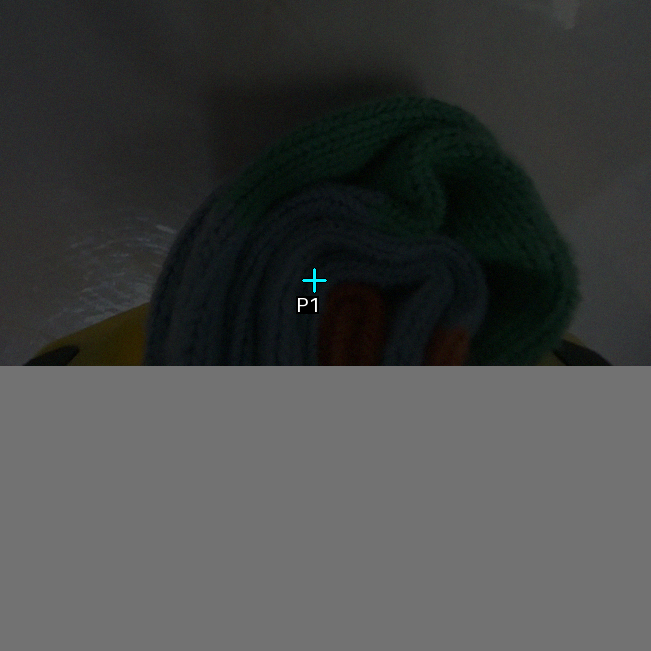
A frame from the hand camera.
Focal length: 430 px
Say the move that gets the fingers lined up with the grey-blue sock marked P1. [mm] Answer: 0 to the right / 28 up
